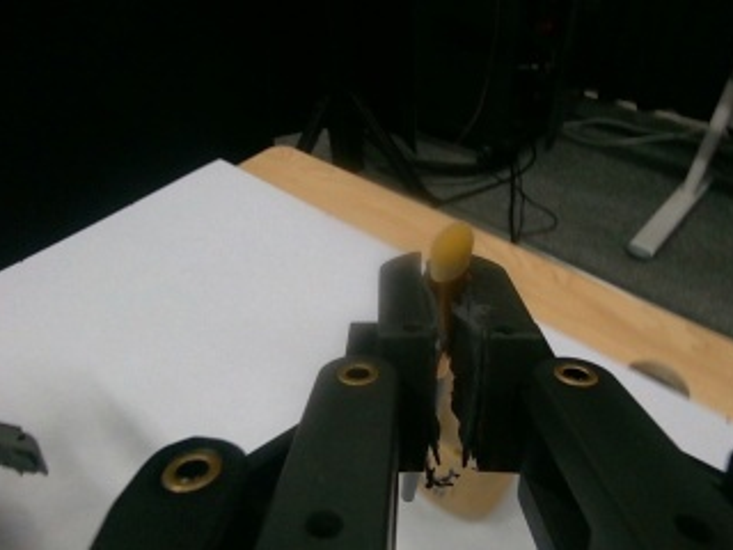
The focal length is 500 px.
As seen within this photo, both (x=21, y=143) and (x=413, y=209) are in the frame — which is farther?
(x=21, y=143)

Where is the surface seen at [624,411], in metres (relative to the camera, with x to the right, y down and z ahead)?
(0.032, 0.017, 0.060)

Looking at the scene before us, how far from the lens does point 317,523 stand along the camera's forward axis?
0.155 feet

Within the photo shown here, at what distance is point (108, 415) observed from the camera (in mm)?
381

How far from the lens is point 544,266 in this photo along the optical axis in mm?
494

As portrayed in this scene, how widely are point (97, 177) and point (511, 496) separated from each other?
3.007 feet

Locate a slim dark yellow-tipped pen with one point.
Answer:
(450,253)

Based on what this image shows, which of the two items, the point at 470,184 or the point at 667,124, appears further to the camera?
the point at 667,124

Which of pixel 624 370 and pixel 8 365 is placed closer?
pixel 624 370

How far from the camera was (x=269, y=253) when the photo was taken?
507mm

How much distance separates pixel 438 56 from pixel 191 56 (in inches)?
33.39

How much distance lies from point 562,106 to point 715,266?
74.6cm

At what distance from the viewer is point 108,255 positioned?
20.49 inches

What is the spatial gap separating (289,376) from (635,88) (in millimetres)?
2059

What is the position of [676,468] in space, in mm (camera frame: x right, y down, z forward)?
(32, 20, 50)

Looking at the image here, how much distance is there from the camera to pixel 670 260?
1347mm

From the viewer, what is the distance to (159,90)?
3.280 ft

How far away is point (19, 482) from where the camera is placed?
34.7cm
